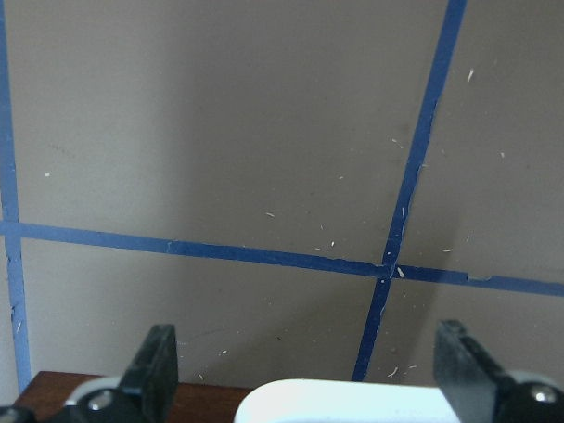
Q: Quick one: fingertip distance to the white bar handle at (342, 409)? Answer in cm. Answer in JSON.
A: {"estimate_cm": 4.4}
